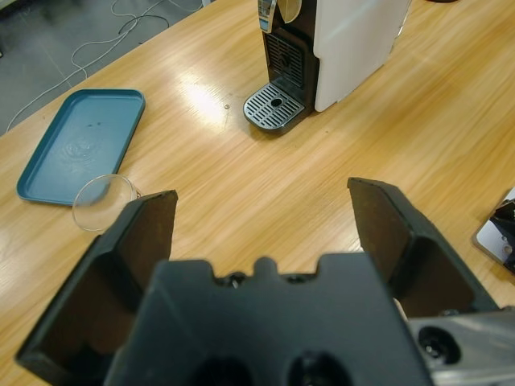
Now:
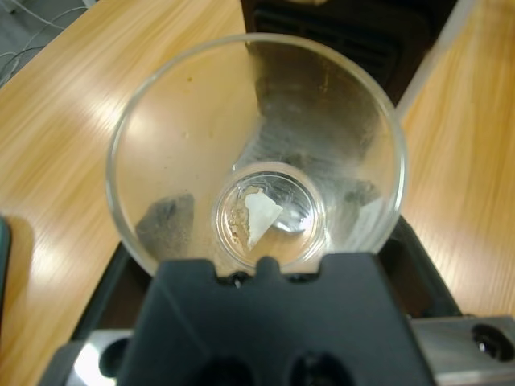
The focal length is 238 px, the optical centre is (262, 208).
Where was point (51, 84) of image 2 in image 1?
[178, 43]
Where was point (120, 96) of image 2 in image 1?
[210, 57]
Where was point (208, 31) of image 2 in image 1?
hidden
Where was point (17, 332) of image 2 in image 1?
[138, 142]
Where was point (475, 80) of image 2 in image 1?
[401, 89]
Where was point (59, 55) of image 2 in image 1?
[185, 29]
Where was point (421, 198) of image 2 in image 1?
[333, 135]
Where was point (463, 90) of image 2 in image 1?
[389, 92]
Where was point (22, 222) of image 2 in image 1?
[151, 102]
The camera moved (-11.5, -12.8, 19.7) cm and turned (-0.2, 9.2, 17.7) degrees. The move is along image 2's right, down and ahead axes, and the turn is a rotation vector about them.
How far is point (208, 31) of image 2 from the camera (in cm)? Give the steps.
In image 1: hidden, so can't triangulate
Depth ≈ 27.9 cm
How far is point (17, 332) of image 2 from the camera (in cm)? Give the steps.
In image 1: (138, 142)
Lens distortion: too large to triangulate
Depth ≈ 17.2 cm
